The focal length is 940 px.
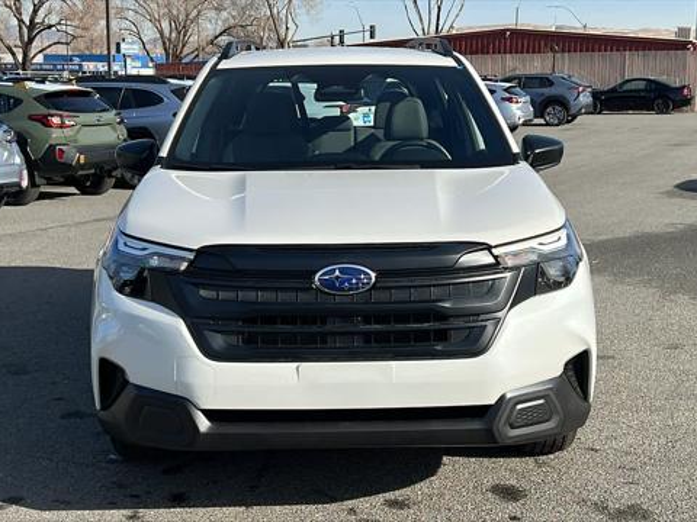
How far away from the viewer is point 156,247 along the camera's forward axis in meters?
3.43

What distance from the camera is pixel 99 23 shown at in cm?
6600

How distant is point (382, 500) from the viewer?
12.2 feet

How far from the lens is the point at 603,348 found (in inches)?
228

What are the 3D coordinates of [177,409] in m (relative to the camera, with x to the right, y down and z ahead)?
(-0.59, 0.52, 3.29)

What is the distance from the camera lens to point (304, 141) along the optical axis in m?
4.64

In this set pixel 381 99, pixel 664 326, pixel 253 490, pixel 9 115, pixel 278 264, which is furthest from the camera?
pixel 9 115

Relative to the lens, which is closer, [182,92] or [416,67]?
[416,67]

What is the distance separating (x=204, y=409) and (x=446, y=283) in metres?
0.95

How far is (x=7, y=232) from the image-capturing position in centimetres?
1042

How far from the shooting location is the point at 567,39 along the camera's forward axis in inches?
1912

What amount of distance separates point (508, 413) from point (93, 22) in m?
58.5

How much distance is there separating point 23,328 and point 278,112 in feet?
8.77

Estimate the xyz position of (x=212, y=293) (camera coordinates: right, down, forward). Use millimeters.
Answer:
(-473, 114, 3287)

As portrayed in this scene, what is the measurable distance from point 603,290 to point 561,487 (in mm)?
3755

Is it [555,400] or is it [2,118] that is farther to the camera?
[2,118]

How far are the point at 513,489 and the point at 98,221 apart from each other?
27.3 feet

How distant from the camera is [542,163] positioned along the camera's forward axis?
502cm

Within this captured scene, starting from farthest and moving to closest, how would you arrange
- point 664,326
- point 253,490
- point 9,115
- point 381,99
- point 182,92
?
point 182,92 > point 9,115 > point 664,326 > point 381,99 > point 253,490

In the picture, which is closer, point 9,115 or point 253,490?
point 253,490

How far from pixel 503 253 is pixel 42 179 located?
10.7 m

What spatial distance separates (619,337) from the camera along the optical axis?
6.06 m

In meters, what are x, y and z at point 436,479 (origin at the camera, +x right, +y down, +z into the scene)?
(0.37, 0.91, 3.94)
